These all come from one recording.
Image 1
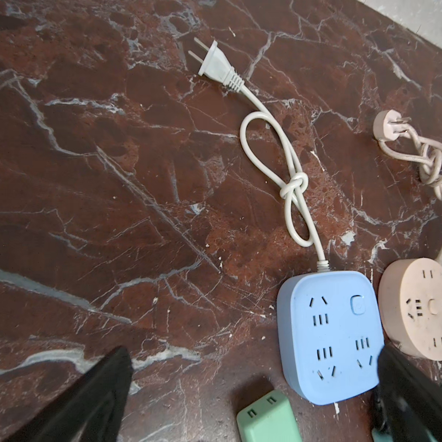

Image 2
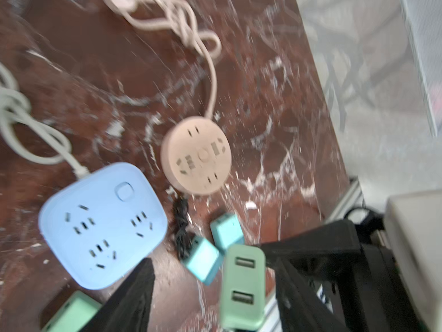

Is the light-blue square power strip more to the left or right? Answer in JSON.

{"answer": "left"}

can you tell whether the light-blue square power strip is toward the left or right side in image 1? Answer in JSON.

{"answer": "right"}

